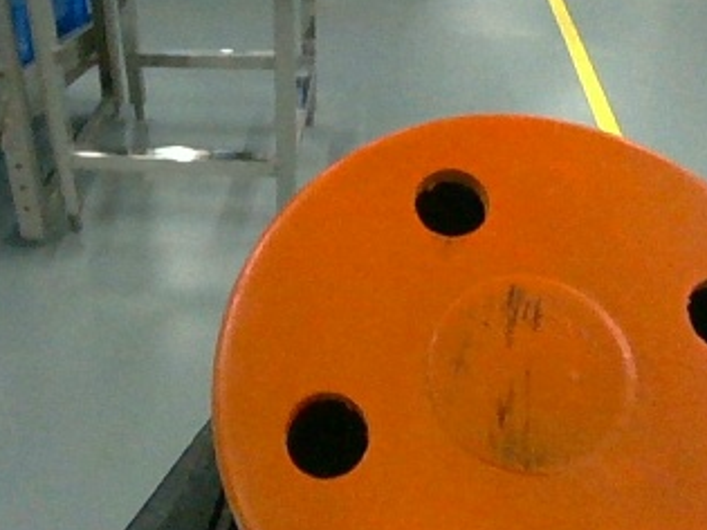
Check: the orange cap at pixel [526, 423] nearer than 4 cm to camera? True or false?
False

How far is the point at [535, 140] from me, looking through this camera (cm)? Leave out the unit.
6.8

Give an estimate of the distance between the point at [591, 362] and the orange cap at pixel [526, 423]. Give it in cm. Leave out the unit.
0.6

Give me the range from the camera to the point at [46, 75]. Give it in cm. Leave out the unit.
173.4

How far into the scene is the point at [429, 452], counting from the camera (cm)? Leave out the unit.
6.6

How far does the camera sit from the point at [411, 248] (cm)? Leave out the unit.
6.7

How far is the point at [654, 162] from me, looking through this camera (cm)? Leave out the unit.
6.8

